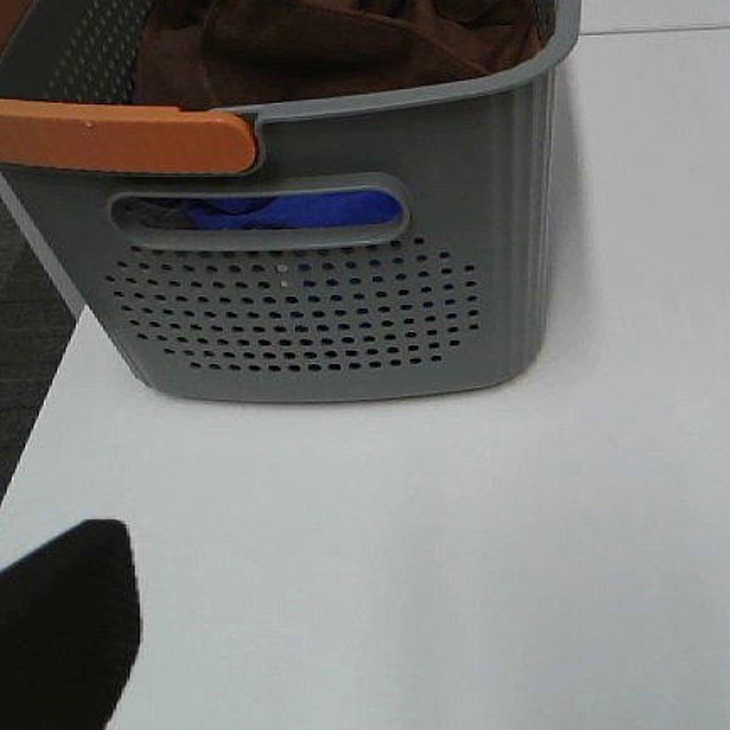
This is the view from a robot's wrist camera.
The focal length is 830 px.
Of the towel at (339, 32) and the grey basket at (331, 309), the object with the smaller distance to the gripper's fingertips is the grey basket.
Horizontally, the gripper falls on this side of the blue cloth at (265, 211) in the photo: right
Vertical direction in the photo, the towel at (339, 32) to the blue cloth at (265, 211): down.
